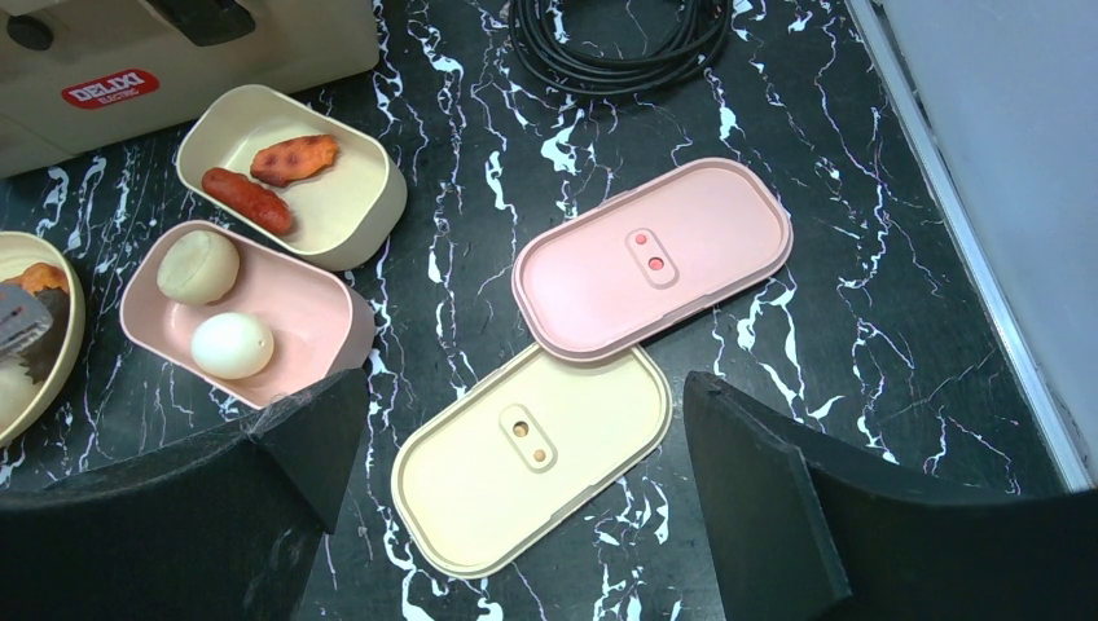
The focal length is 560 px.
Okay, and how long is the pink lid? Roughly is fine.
I'd guess 186 mm.
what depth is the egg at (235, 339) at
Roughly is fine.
Approximately 381 mm.
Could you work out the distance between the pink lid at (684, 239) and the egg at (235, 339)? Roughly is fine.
About 314 mm, straight-line.
